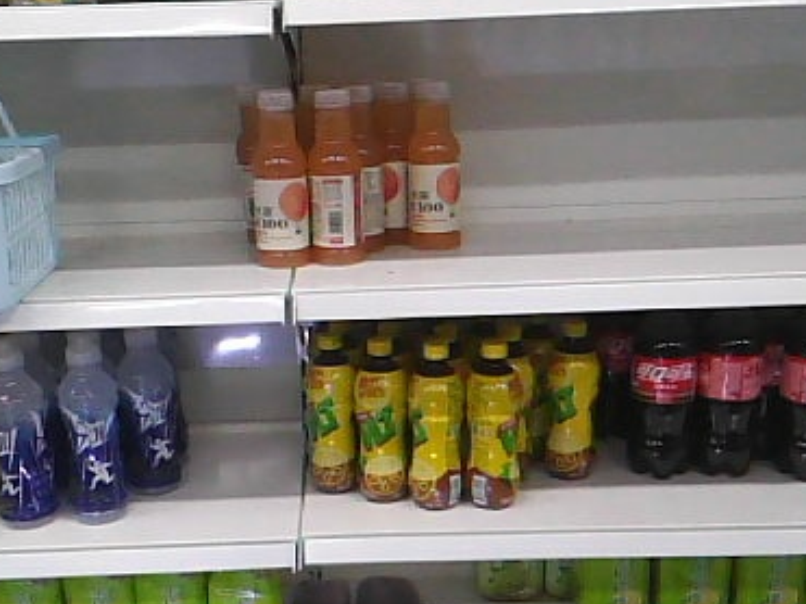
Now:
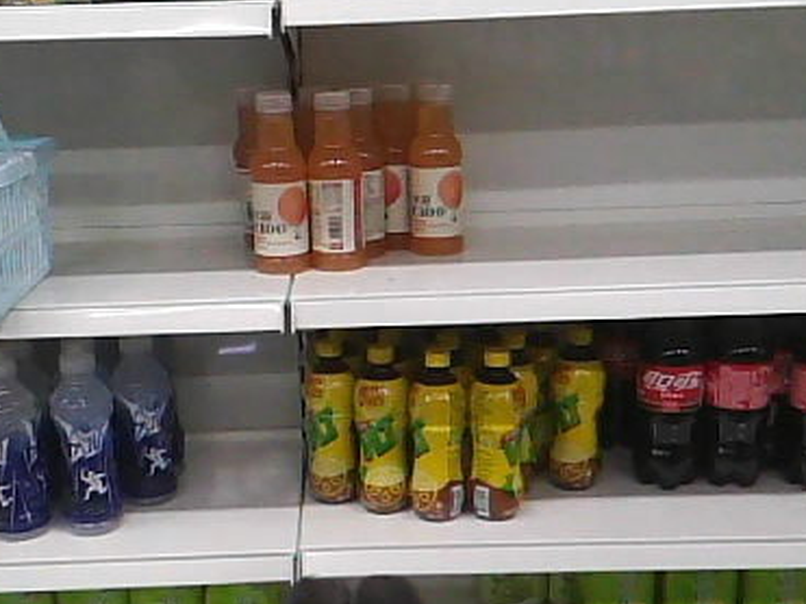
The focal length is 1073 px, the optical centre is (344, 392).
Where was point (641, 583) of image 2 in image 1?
[636, 570]
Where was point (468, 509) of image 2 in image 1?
[465, 498]
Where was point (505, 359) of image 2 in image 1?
[502, 351]
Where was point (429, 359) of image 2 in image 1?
[427, 351]
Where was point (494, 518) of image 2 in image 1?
[491, 506]
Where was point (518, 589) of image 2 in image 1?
[515, 577]
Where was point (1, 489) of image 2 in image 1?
[9, 479]
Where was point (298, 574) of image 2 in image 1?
[300, 562]
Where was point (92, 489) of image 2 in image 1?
[98, 479]
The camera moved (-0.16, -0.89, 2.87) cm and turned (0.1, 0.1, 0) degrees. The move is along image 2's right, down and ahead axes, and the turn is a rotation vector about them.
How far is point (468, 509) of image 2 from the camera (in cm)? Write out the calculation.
Match in image 1: (465, 498)
Lens distortion: small
Corrected for the turn = (465, 498) rotated by (-0.1, -0.1, 0) degrees = (463, 500)
Parallax in y = 500 - 509 = -9 px, too small to triangulate
Depth by eye: about 129.6 cm
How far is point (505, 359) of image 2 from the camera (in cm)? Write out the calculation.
Match in image 1: (502, 351)
Lens distortion: small
Corrected for the turn = (502, 351) rotated by (-0.1, -0.1, 0) degrees = (500, 353)
Parallax in y = 353 - 359 = -6 px, too small to triangulate
Depth by eye: about 121.5 cm
